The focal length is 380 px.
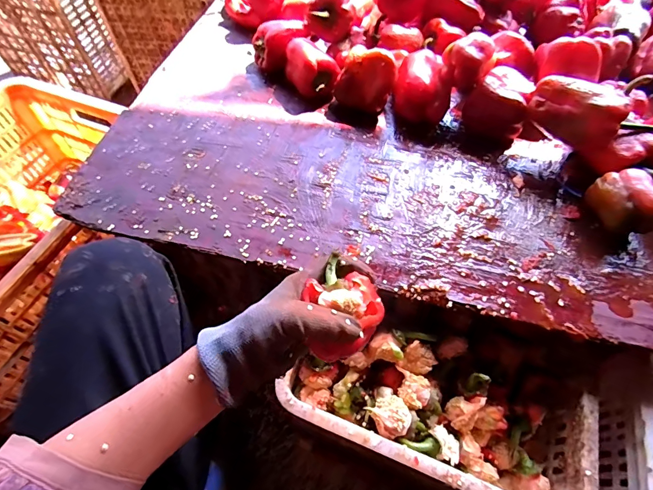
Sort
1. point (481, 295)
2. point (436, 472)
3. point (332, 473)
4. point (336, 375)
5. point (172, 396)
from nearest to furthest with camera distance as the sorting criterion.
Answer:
1. point (172, 396)
2. point (436, 472)
3. point (481, 295)
4. point (336, 375)
5. point (332, 473)

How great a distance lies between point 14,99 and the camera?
0.73 meters

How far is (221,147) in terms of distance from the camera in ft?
1.79

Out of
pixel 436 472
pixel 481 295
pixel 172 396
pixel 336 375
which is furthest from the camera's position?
pixel 336 375

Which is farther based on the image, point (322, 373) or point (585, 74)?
point (585, 74)

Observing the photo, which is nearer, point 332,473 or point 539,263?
point 539,263

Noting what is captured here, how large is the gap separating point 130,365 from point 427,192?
0.40 meters

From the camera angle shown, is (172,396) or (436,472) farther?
(436,472)

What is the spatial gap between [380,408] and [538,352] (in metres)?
0.27

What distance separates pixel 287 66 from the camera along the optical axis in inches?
23.58

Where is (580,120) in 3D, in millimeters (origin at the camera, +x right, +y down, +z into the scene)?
(322, -158, 480)

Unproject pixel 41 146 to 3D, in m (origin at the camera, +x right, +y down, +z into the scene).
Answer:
(-0.613, -0.212, 0.811)

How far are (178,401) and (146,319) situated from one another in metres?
0.11

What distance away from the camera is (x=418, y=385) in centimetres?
43.3

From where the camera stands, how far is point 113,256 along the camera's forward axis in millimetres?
378

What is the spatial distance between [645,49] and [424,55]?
0.41 meters

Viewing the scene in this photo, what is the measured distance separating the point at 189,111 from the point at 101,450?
0.48 metres

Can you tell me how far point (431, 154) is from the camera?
547 mm

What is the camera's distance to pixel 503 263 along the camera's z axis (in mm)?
456

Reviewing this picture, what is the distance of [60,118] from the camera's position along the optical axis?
77.4 centimetres

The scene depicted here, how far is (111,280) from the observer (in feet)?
1.20

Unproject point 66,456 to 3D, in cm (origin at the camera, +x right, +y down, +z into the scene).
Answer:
(-18.4, 14.9, 26.6)

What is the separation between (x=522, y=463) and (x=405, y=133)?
0.46 m
